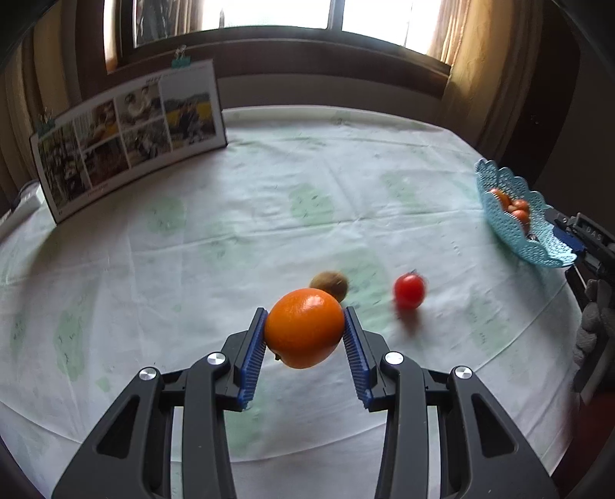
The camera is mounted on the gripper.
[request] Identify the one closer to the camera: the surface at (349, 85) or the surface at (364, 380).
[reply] The surface at (364, 380).
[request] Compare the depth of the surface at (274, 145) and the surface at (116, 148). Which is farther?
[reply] The surface at (274, 145).
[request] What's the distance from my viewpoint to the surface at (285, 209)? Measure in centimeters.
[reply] 23.1 cm.
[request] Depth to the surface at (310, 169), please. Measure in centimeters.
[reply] 28.2 cm.
